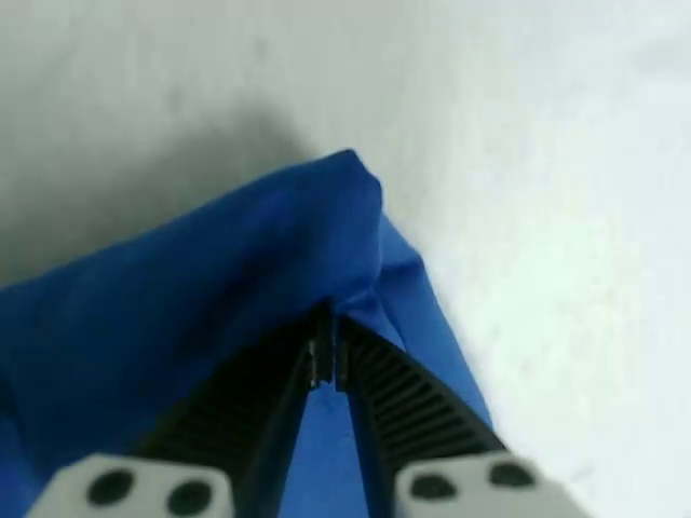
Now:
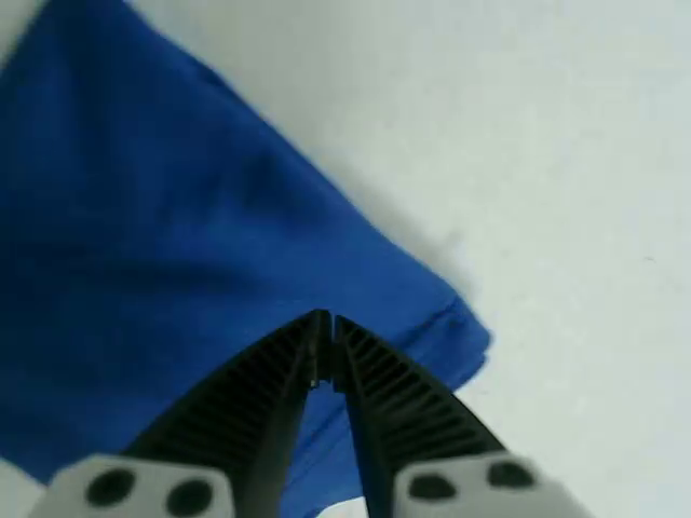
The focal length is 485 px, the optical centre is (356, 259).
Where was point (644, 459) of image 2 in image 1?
out of view
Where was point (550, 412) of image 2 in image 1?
out of view
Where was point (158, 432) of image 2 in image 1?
on the gripper
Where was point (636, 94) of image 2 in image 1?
out of view
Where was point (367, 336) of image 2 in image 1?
on the gripper
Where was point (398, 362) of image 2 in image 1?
on the gripper
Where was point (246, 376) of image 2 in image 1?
on the gripper
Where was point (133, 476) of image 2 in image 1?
on the gripper
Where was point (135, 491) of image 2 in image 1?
on the gripper
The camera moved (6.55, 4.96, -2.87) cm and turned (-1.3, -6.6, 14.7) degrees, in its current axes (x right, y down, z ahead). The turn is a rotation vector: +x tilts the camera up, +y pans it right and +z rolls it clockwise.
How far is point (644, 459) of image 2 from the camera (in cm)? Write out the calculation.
Match in image 1: out of view, so can't triangulate
Depth ≈ 21.3 cm
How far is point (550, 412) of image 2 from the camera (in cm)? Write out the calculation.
Match in image 1: out of view, so can't triangulate
Depth ≈ 20.3 cm
